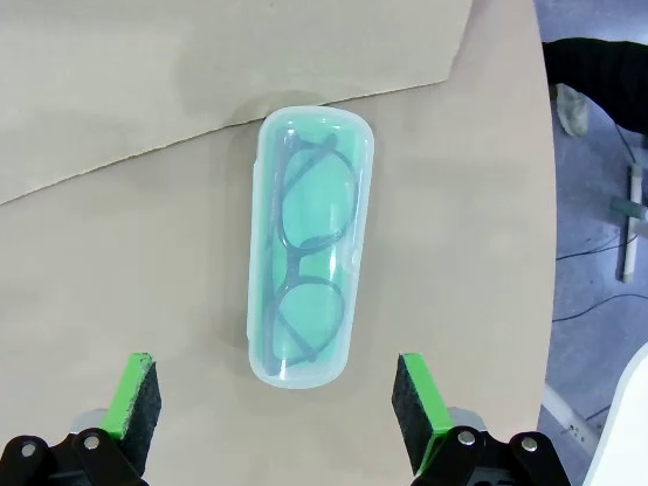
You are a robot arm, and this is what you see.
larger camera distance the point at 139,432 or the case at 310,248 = The case at 310,248
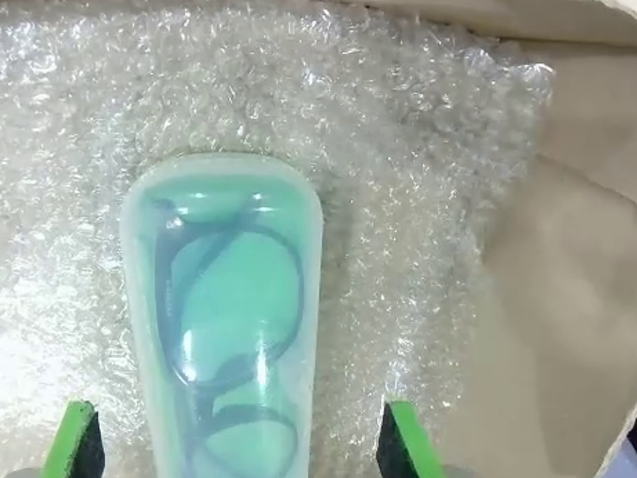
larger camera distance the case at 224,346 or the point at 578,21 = The case at 224,346
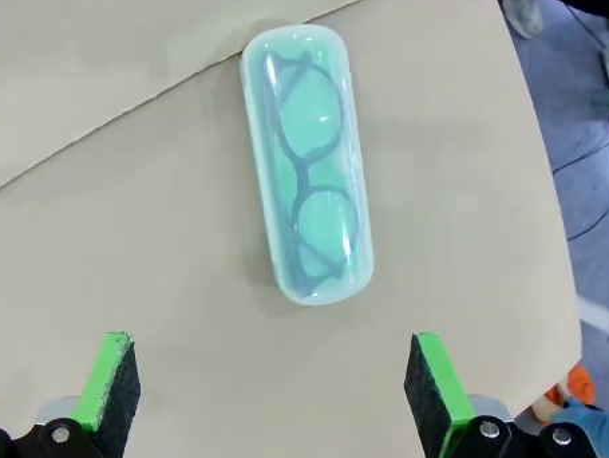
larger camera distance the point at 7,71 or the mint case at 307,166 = The mint case at 307,166
